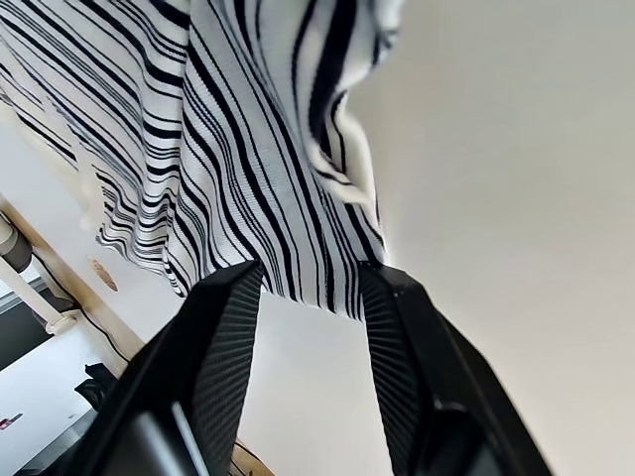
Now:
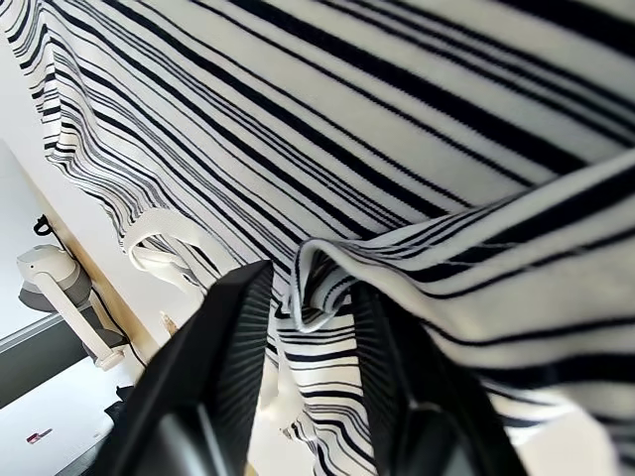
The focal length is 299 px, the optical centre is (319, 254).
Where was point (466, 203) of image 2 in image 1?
moved
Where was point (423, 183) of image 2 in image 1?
moved
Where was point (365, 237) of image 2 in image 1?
moved
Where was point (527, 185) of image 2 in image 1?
moved
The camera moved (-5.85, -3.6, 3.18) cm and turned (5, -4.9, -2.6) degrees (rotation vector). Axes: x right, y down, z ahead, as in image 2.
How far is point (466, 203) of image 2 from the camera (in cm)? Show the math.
Same point in image 1: it moved, so can't triangulate
Depth: about 6.7 cm
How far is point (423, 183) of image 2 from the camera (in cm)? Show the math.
Same point in image 1: it moved, so can't triangulate
Depth: about 7.1 cm
